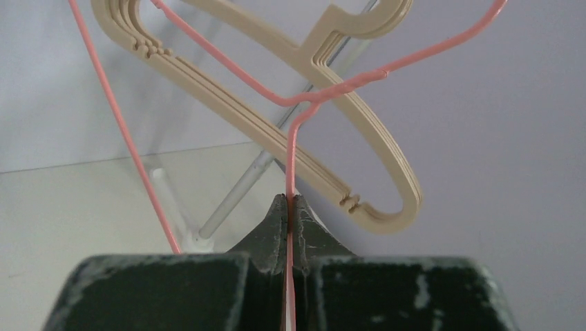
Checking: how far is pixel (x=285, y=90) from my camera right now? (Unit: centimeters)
82.7 centimeters.
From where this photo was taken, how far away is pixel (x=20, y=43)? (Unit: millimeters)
354 millimeters.
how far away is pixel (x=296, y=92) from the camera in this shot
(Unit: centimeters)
86.9 centimeters.
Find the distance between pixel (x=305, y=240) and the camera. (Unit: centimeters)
8.9 centimeters.
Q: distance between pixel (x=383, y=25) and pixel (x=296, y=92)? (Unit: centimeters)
61.8 centimeters.
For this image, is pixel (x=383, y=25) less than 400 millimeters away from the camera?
Yes.
